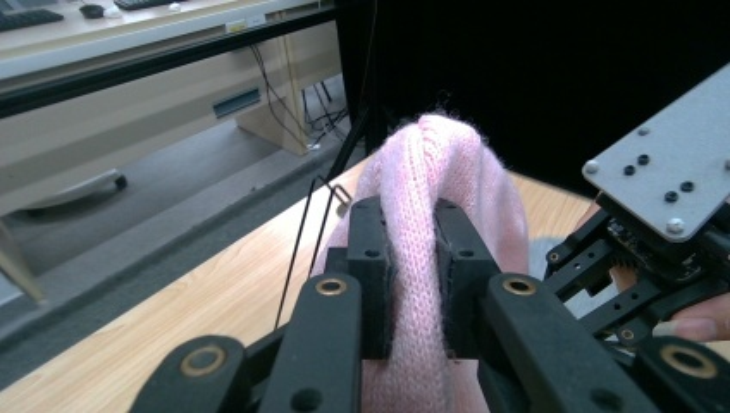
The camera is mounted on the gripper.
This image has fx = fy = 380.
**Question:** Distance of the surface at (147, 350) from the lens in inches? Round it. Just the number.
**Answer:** 17

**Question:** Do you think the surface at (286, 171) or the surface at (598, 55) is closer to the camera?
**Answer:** surface at (598, 55)

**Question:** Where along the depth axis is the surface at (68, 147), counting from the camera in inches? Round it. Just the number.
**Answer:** 45

